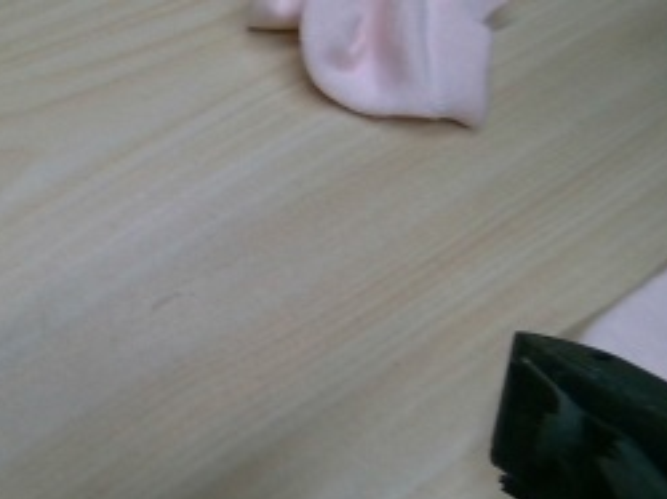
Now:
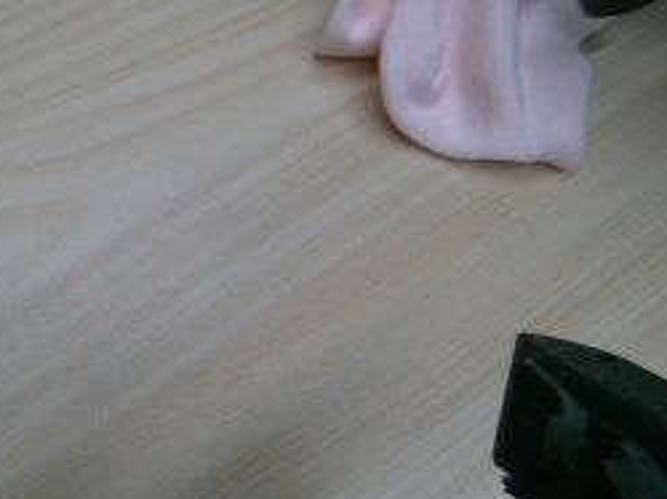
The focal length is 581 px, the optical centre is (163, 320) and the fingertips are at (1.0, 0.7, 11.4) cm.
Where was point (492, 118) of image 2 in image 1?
[402, 79]
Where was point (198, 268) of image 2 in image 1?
[135, 204]
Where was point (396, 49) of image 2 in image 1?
[313, 17]
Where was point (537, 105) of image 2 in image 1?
[441, 67]
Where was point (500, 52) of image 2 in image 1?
[407, 19]
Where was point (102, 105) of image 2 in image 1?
[54, 68]
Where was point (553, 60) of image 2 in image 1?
[456, 28]
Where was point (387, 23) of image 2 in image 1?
out of view
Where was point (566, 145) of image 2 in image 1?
[469, 103]
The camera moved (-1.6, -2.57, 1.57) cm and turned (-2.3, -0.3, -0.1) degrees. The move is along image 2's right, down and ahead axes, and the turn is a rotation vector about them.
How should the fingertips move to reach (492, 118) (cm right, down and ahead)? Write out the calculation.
In image 1: (402, 79)
Lens distortion: small
Corrected for the turn = (402, 79) rotated by (2.3, 0.3, 0.1) degrees = (410, 51)
Parallax in x = 410 - 492 = -82 px
Pixels from centre = 410 - 163 = 247 px
Depth = (focal length * move right - pixels from centre * move ahead) / parallax = (581 * (-1.6) - 247 * 1.57) / (-82) = (-929.6 - 387.79) / (-82) = -1317.39 / (-82) = 16.1 cm
Right of the camera = (x - centre x) * depth / focal length = (492 - 163) * 16.1 / 581 = 9.1 cm
Down from the camera = (y - centre y) * depth / focal length = (118 - 320) * 16.1 / 581 = -5.6 cm
Offset = (right, down, depth) - fingertips = (9.1, -5.6, 16.1) - (1.0, 0.7, 11.4) = (8.1, -6.3, 4.7) cm
Between the fingers? no
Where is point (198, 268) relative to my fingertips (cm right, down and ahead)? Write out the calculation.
In image 1: (135, 204)
Lens distortion: small
Corrected for the turn = (135, 204) rotated by (2.3, 0.3, 0.1) degrees = (138, 180)
Parallax in y = 180 - 268 = -88 px
Pixels from centre = 180 - 320 = -140 px
Depth = (focal length * move down - pixels from centre * move ahead) / parallax = (581 * (-2.57) - (-140) * 1.57) / (-88) = (-1493.17 - (-219.8)) / (-88) = -1273.37 / (-88) = 14.5 cm
Right of the camera = (x - centre x) * depth / focal length = (198 - 163) * 14.5 / 581 = 0.9 cm
Down from the camera = (y - centre y) * depth / focal length = (268 - 320) * 14.5 / 581 = -1.3 cm
Offset = (right, down, depth) - fingertips = (0.9, -1.3, 14.5) - (1.0, 0.7, 11.4) = (-0.1, -2.0, 3.1) cm
Between the fingers? no
